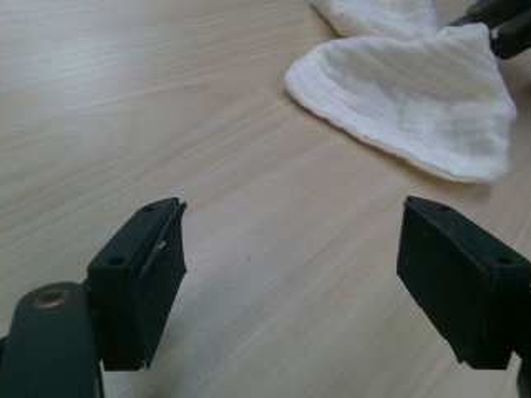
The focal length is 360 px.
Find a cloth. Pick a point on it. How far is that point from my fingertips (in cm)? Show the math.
Where the fingertips would meet: pixel (288, 223), depth ≈ 11.4 cm
Cloth: pixel (410, 100), depth ≈ 22.6 cm
Forward = object depth − fingertip depth = 22.6 − 11.4 = 11.2 cm
Right of the fingertips ≈ 8.7 cm
Down from the fingertips ≈ -7.0 cm
Total distance = √(forward² + right² + down²) = √(11.2² + 8.7² + (-7.0)²) = 15.8 cm
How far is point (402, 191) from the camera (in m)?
0.192
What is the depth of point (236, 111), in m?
0.198
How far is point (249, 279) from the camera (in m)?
0.143
